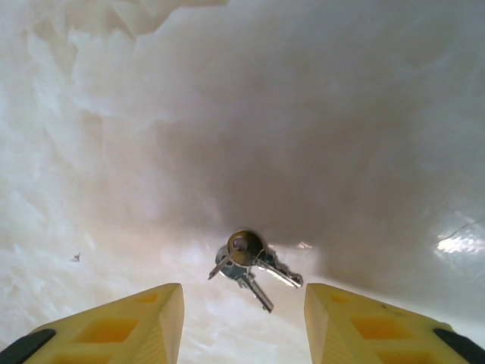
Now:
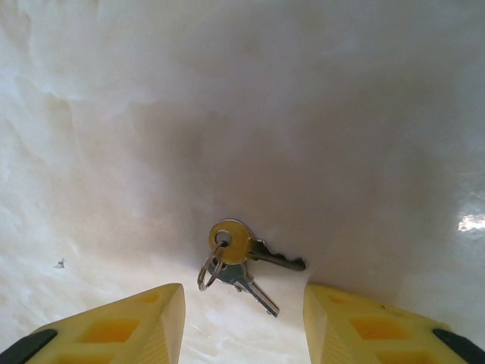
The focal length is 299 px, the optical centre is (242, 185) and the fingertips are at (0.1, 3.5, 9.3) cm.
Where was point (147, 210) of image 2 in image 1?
[161, 212]
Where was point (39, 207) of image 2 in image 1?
[62, 205]
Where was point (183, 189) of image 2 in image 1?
[194, 196]
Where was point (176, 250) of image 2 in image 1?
[184, 248]
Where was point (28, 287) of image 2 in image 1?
[42, 279]
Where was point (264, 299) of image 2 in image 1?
[262, 296]
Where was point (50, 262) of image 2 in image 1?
[66, 256]
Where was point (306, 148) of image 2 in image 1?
[298, 166]
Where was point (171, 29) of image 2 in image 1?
[195, 66]
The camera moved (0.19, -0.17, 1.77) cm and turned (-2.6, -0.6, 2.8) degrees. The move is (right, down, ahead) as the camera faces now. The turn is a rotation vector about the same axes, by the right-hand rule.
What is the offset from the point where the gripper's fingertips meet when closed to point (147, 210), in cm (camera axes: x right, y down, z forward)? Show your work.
In image 1: (161, 212)
Lens distortion: small
Without the rotation = (161, 212) rotated by (2.6, 0.6, -2.8) degrees = (166, 202)
Disparity in x = 166 - 147 = 19 px
Pixels from centre = 166 - 242 = -76 px
Depth = (focal length * move right - pixels from centre * move ahead) / disparity = (299 * 0.19 - (-76) * 1.77) / 19 = (56.81 - (-134.52)) / 19 = 191.33 / 19 = 10.1 cm
Right of the camera = (x - centre x) * depth / focal length = (147 - 242) * 10.1 / 299 = -3.2 cm
Down from the camera = (y - centre y) * depth / focal length = (210 - 185) * 10.1 / 299 = 0.8 cm
Offset = (right, down, depth) - fingertips = (-3.2, 0.8, 10.1) - (0.1, 3.5, 9.3) = (-3.3, -2.7, 0.8) cm
Between the fingers? no
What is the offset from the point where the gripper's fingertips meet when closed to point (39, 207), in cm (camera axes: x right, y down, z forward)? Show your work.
In image 1: (62, 205)
Lens distortion: small
Without the rotation = (62, 205) rotated by (2.6, 0.6, -2.8) degrees = (68, 200)
Disparity in x = 68 - 39 = 29 px
Pixels from centre = 68 - 242 = -174 px
Depth = (focal length * move right - pixels from centre * move ahead) / disparity = (299 * 0.19 - (-174) * 1.77) / 29 = (56.81 - (-307.98)) / 29 = 364.79 / 29 = 12.6 cm
Right of the camera = (x - centre x) * depth / focal length = (39 - 242) * 12.6 / 299 = -8.6 cm
Down from the camera = (y - centre y) * depth / focal length = (207 - 185) * 12.6 / 299 = 0.9 cm
Offset = (right, down, depth) - fingertips = (-8.6, 0.9, 12.6) - (0.1, 3.5, 9.3) = (-8.7, -2.6, 3.3) cm
Between the fingers? no
